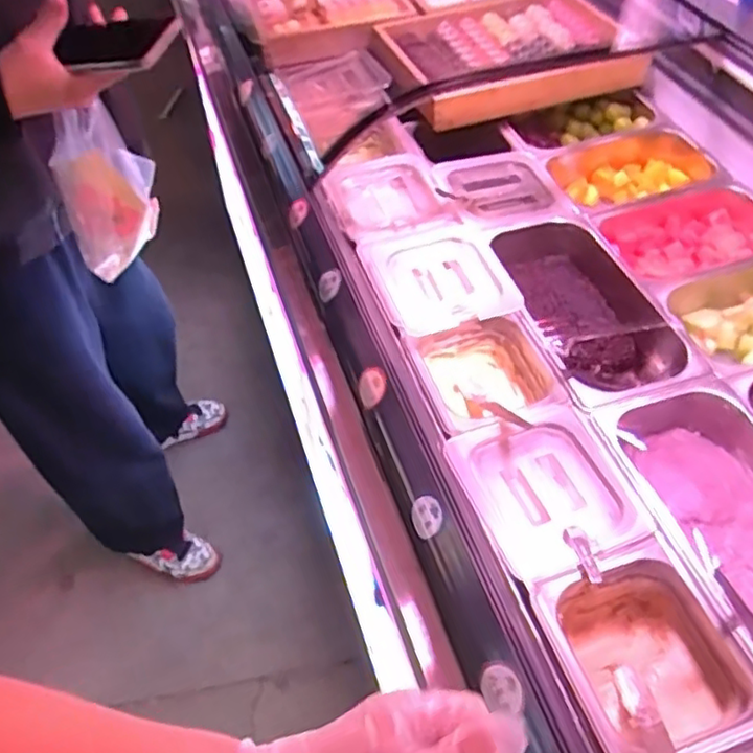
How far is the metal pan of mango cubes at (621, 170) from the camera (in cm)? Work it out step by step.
Edge pixels: (559, 188), (699, 149)
Physical size ≈ 23.4 cm
Size in the image = sqrt((699 - 559)^2 + (188 - 149)^2) = 145 px
Focal length ≈ 680 px
Distance from the camera = focal length * physical size / size in the image = 680 * 23.4 / 145 = 109.7 cm
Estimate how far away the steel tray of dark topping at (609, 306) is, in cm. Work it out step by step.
Edge pixels: (505, 230), (651, 394)
Physical size ≈ 29.0 cm
Size in the image = sqrt((651 - 505)^2 + (394 - 230)^2) = 220 px
Distance from the camera = focal length * physical size / size in the image = 680 * 29.0 / 220 = 89.6 cm
